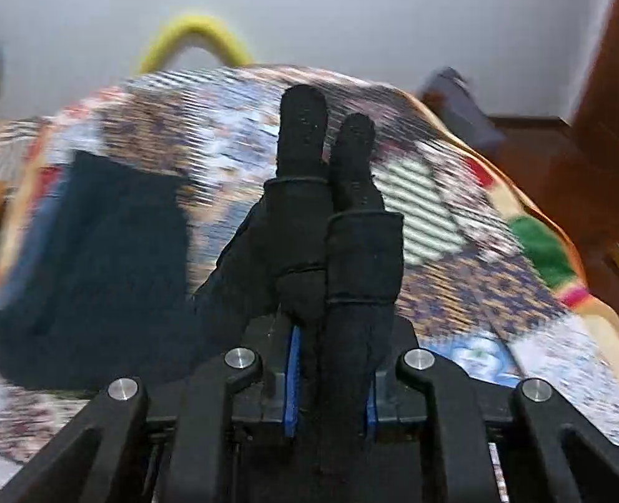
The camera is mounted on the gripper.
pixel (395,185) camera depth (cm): 58.1
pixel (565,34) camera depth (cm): 148.7
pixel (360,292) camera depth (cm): 8.2
